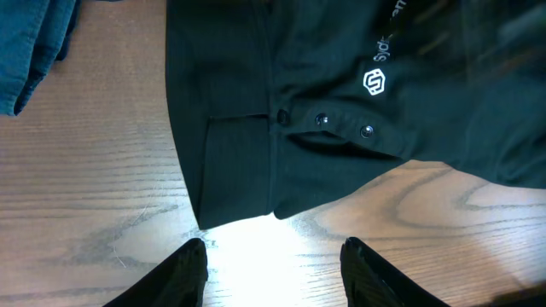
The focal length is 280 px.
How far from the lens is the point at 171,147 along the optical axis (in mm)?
248

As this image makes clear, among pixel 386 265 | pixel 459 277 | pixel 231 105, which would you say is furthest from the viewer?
pixel 459 277

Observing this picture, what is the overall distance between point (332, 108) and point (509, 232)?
1.032 feet

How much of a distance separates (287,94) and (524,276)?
16.70 inches

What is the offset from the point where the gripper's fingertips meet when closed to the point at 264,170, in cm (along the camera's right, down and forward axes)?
(-0.9, -1.9, 14.7)

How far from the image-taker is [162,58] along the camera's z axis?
9.10 inches

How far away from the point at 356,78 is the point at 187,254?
0.224 meters

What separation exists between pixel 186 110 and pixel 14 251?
7.57 inches

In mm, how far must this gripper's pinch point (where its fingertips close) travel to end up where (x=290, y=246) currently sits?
208

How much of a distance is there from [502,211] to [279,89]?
0.330m

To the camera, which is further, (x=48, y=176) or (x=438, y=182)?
(x=438, y=182)

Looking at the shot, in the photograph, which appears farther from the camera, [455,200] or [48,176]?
[455,200]

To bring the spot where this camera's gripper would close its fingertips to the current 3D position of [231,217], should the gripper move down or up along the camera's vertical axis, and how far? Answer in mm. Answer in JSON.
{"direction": "down", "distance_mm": 25}

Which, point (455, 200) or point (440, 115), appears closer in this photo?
point (440, 115)

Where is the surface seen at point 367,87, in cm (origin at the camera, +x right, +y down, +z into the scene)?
(8.5, -6.2, 25.6)

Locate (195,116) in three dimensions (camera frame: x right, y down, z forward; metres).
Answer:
(-0.066, -0.031, 0.230)

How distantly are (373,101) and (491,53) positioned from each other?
0.145 m

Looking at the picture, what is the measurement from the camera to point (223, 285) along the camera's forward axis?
0.285m

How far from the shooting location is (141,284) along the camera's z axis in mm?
63

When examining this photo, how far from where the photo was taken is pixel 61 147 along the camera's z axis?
0.228 m

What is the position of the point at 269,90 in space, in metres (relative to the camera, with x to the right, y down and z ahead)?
(-0.005, -0.054, 0.236)

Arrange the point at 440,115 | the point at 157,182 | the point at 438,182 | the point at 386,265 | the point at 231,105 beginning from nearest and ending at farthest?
1. the point at 386,265
2. the point at 231,105
3. the point at 157,182
4. the point at 440,115
5. the point at 438,182

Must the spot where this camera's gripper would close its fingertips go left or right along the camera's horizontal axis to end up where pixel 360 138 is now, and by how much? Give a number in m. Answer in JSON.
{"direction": "right", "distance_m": 0.079}

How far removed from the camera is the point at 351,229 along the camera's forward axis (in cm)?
30.5

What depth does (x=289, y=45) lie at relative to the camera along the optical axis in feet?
0.787

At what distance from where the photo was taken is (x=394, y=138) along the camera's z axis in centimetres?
25.9

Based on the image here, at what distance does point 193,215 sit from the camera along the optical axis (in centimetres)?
26.4
